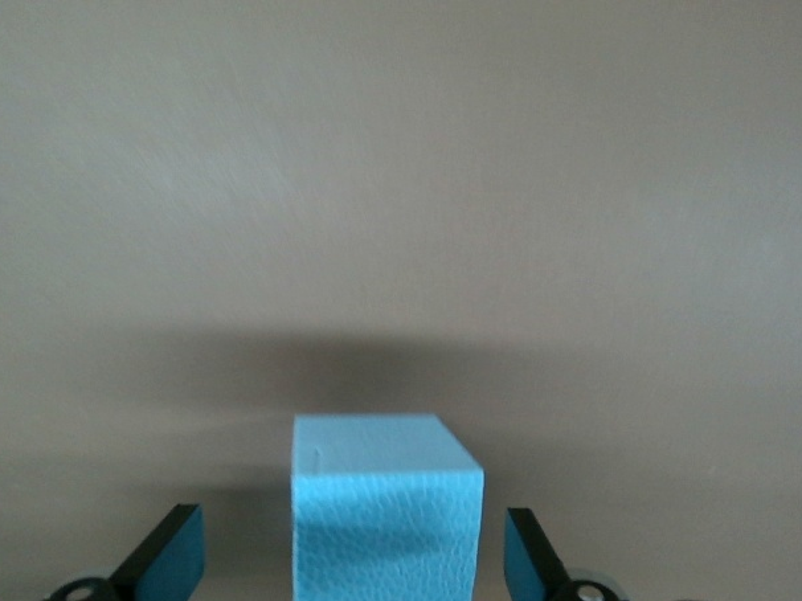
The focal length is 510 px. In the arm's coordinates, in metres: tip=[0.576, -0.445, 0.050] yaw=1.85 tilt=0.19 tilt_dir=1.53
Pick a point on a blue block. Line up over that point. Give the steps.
Blue block: at (388, 490)
Where the gripper would land: (355, 517)
Gap right in the image ≈ 0.006 m
Gap up in the image ≈ 0.019 m
Image right, in the arm's axes = (cos(yaw), sin(yaw)) = (cos(1.85), sin(1.85)) = (-0.276, 0.961)
Image up, in the arm's axes = (-sin(yaw), cos(yaw)) = (-0.961, -0.276)
Move = gap right · image right + gap up · image up = 0.006 · (-0.276, 0.961) + 0.019 · (-0.961, -0.276) = (-0.020, 0.001) m
Target = tip + move = (0.576, -0.445) + (-0.020, 0.001) = (0.556, -0.444) m
Length of the move = √((-0.020)² + 0.001²) = 0.02002 m
Lined up already (within 0.02 m)? 0.02002 ≥ 0.02, so no
